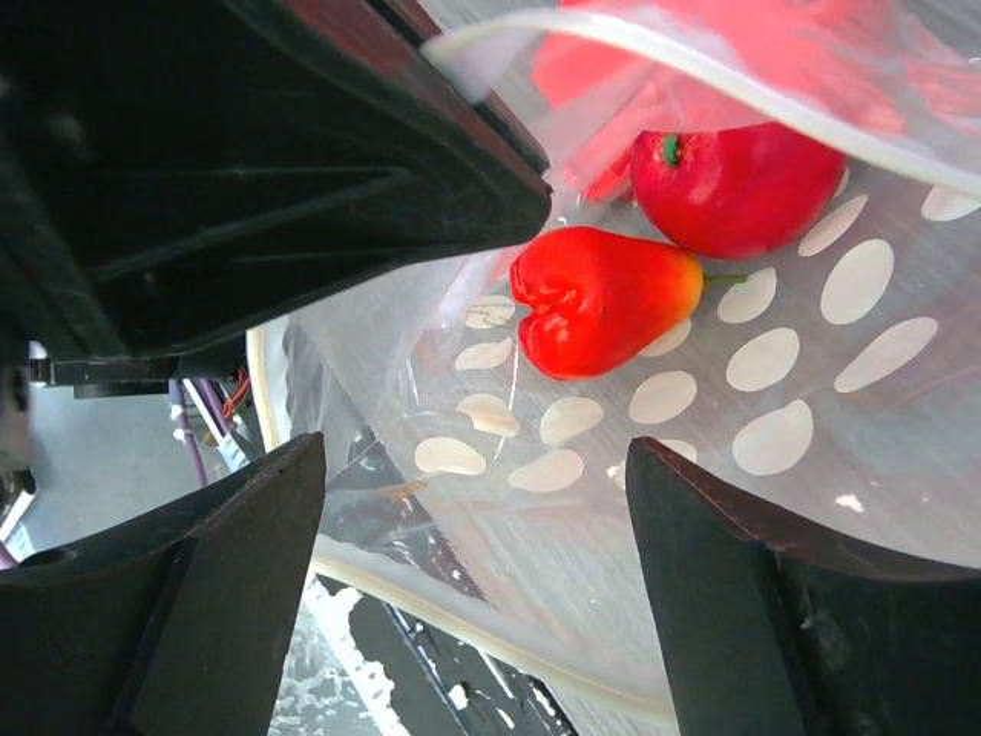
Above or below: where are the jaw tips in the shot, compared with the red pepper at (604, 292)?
Below.
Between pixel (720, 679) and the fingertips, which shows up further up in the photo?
The fingertips.
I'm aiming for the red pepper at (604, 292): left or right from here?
Right.
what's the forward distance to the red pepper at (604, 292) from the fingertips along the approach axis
Approx. 0.094 m.
